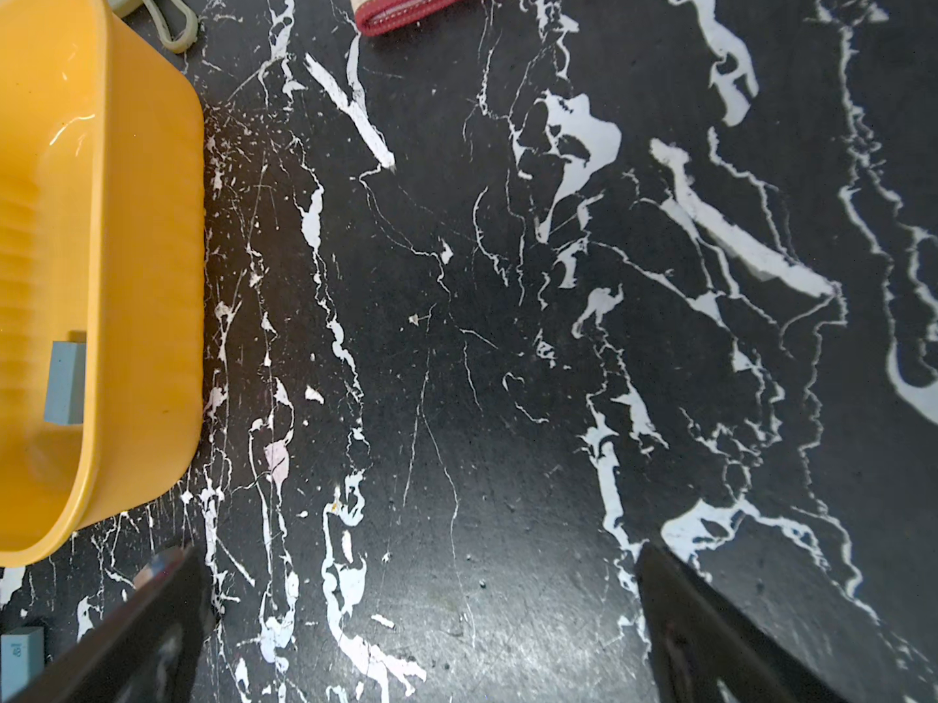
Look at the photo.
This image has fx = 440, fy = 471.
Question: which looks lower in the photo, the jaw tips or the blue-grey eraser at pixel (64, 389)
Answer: In the photo, the jaw tips appear lower than the blue-grey eraser at pixel (64, 389).

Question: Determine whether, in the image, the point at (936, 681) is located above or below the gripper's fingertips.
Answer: In the image, the point at (936, 681) is below the gripper's fingertips.

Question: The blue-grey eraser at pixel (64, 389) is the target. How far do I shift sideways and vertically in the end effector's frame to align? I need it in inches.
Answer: It's 8.3 in left and 2.3 in down.

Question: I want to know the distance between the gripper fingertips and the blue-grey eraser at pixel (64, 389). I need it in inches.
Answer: Close to 10.3 in.

